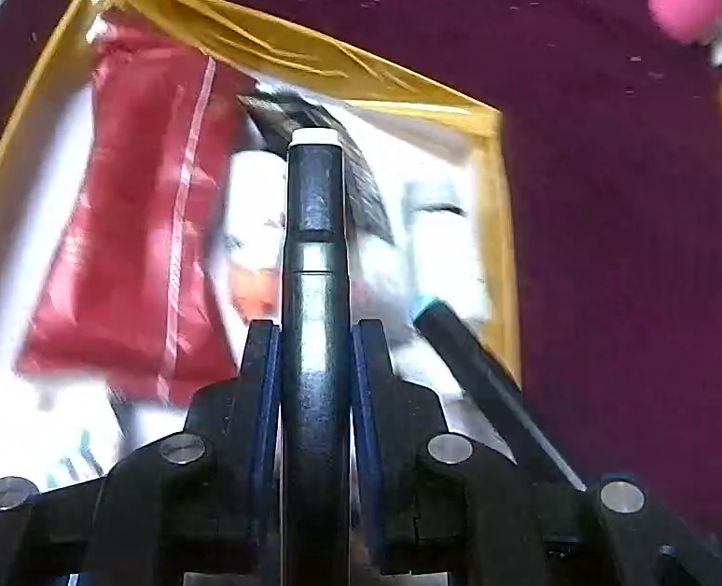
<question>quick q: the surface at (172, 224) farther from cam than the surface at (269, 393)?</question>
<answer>Yes</answer>
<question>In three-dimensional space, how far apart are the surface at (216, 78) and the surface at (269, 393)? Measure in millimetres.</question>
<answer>~184mm</answer>
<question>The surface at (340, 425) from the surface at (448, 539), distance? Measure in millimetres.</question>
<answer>~42mm</answer>
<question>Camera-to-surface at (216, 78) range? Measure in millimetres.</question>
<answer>~237mm</answer>
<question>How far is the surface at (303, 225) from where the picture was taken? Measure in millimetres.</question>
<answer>~128mm</answer>
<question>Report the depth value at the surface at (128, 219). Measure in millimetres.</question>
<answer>~199mm</answer>
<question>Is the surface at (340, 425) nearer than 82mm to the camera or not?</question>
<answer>No</answer>
